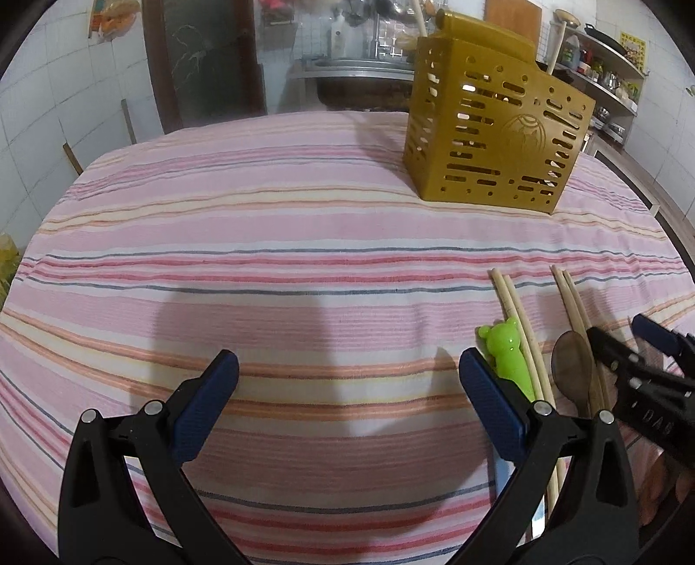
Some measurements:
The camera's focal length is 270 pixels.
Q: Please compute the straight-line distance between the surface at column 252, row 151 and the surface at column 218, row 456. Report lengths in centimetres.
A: 26.2 cm
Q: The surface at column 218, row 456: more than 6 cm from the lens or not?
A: yes
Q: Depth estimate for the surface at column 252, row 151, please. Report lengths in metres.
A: 0.242 m
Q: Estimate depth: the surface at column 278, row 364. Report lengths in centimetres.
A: 11.6 cm
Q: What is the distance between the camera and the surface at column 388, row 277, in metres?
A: 0.149 m
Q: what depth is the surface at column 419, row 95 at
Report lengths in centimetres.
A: 17.4 cm
